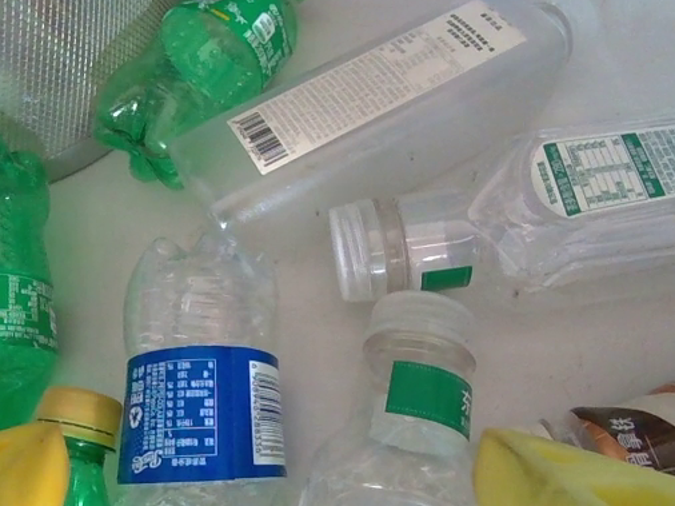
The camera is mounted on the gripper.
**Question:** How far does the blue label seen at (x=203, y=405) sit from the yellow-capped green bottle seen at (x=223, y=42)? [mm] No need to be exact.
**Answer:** I get 171 mm.

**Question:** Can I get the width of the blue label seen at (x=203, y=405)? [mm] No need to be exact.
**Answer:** The blue label seen at (x=203, y=405): about 53 mm.

